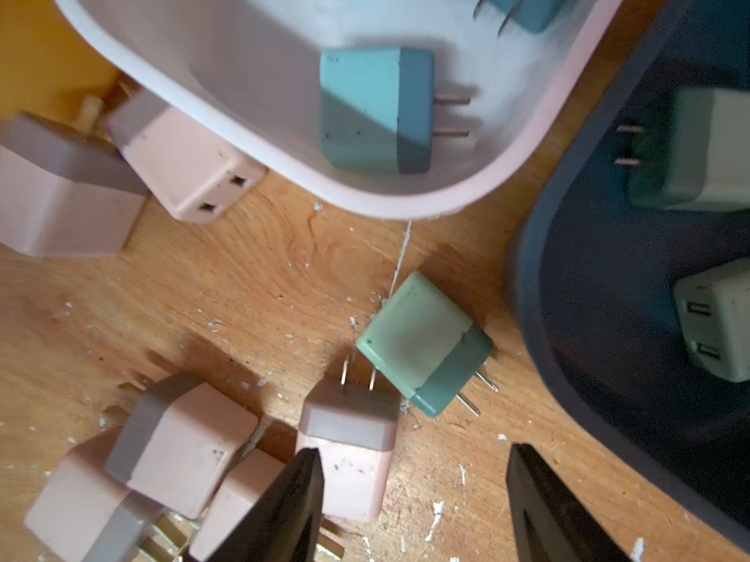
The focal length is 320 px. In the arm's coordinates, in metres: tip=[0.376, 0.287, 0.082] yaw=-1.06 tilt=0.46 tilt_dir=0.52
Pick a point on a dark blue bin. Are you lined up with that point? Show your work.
Dark blue bin: pixel (586, 348)
Where the gripper would land: (417, 408)
Error right in the picture ≈ 0.081 m
Error up in the picture ≈ 0.020 m
Picture right, in the arm's axes = (cos(yaw), sin(yaw)) = (cos(-1.06), sin(-1.06)) = (0.489, -0.872)
Picture up, in the arm's axes = (-sin(yaw), cos(yaw)) = (0.872, 0.489)
Move = error right × picture right + error up × picture up = 0.081 × (0.489, -0.872) + 0.020 × (0.872, 0.489) = (0.057, -0.061) m
Target = tip + move = (0.376, 0.287) + (0.057, -0.061) = (0.433, 0.226) m
Distance to move = √(0.057² + (-0.061)²) = 0.083 m
Lined up (within 0.02 m)? 0.083 ≥ 0.02, so no
